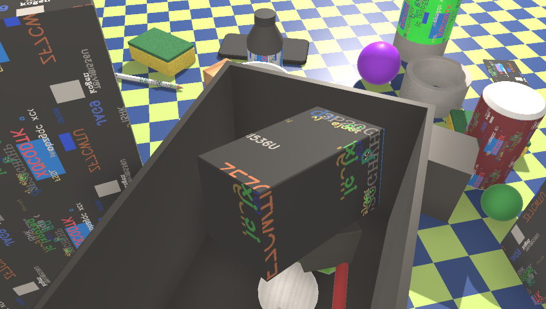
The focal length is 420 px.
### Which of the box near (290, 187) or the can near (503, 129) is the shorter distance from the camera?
box

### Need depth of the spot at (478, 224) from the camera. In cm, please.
48.8

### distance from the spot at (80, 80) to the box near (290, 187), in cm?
14.2

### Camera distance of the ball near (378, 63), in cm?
62.9

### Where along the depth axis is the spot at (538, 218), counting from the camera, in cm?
40.5

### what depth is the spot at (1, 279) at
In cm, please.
34.0

